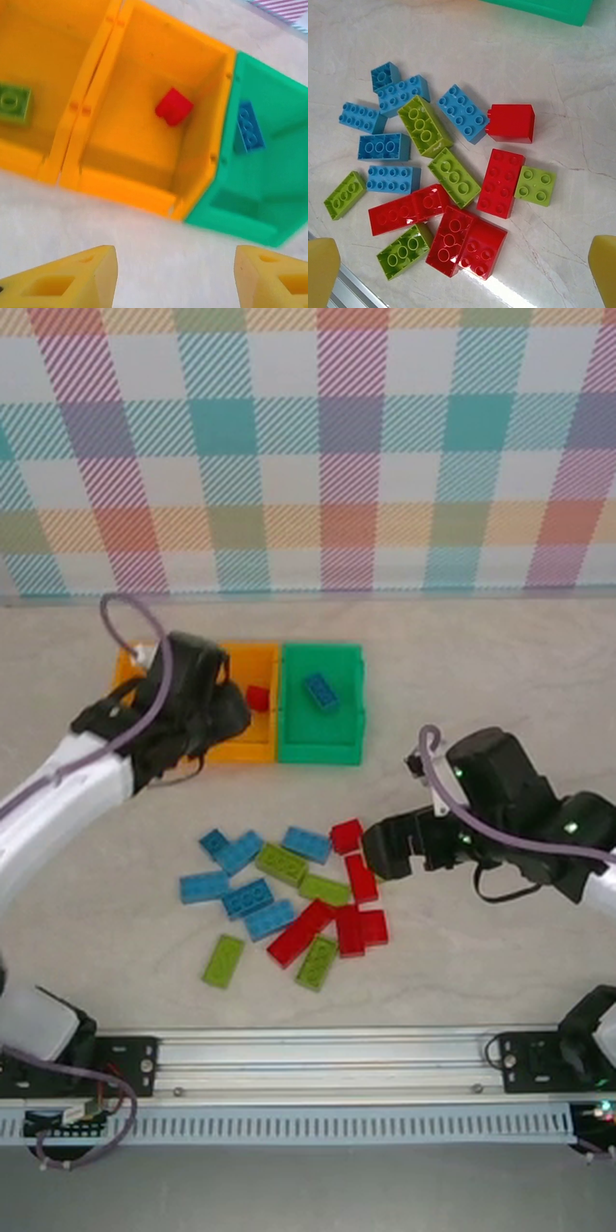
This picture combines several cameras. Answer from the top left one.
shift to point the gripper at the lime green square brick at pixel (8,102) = 14.9 cm left, 1.8 cm up
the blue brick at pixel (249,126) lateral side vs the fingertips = right
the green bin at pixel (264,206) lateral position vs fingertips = 11.0 cm right
